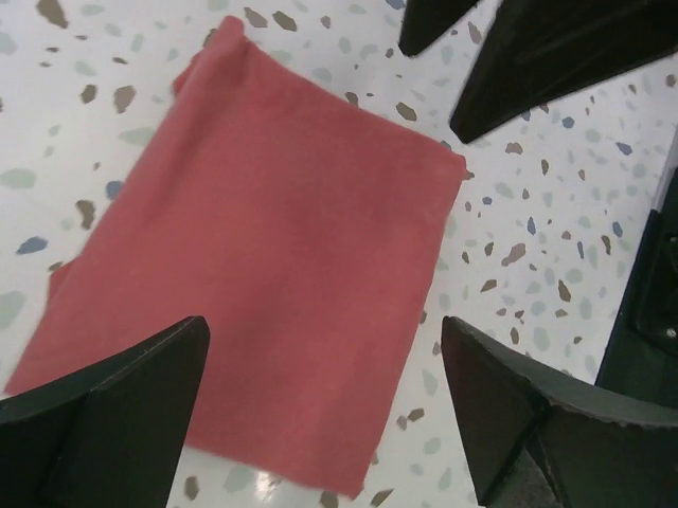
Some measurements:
[request] which one is more distant pixel [576, 222] or the t-shirt at [265, 275]
Reply in plain English.
[reply] It's pixel [576, 222].
[request] What's the camera depth reading for pixel [317, 342]? Reply in plain English.
[reply] It's 26.6 centimeters away.
[request] Give me the depth of pixel [38, 275]. Reply in plain English.
[reply] 24.5 centimeters, roughly.
[request] What distance is pixel [9, 182] from the camera at? Reply in plain English.
[reply] 24.7 centimeters, roughly.
[request] depth of pixel [632, 322]
Reply in plain English.
[reply] It's 37.6 centimeters away.
